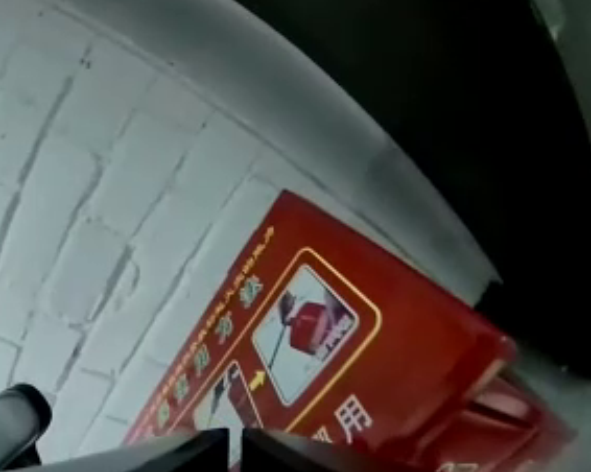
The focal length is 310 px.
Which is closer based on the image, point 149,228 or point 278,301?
point 278,301

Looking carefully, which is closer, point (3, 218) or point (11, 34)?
point (11, 34)

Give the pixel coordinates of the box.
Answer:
(347, 358)

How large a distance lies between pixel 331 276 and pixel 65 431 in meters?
0.449

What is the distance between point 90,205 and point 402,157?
329 millimetres

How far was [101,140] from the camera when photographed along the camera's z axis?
0.823 feet

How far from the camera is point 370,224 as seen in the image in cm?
37.3

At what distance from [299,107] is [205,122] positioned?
3.47 inches

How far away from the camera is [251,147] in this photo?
306 millimetres

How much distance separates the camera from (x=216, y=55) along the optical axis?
255mm

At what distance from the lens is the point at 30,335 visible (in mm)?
266

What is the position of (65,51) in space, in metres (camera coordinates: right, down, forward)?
(-0.188, -0.168, 0.214)

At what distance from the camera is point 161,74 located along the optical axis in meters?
0.252

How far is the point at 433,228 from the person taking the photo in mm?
408

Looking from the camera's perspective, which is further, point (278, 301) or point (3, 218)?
point (3, 218)

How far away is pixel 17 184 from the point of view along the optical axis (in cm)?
22.8

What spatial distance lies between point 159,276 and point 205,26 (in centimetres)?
24.4

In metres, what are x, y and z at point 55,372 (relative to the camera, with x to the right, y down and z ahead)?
(-0.289, 0.160, 0.290)
